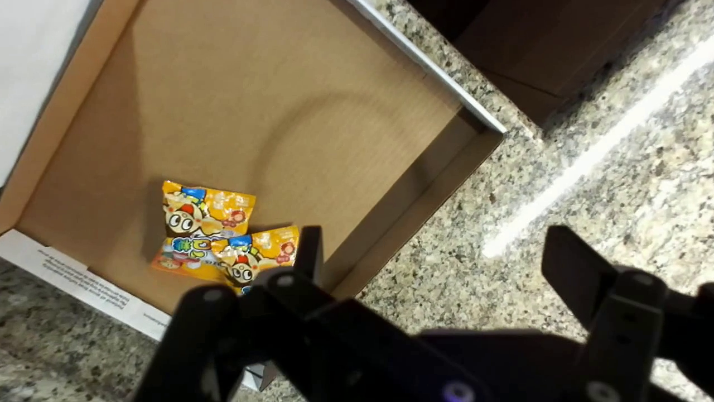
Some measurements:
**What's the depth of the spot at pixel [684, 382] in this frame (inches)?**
21.3 in.

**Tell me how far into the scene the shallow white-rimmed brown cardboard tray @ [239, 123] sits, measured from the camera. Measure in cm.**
39.6 cm.

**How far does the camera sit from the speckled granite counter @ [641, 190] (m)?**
0.438 m.

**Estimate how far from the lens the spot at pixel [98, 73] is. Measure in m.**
0.376 m.

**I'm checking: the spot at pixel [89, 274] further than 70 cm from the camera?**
Nope.

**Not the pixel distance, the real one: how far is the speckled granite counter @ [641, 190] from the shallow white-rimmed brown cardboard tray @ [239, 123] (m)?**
0.424 m.

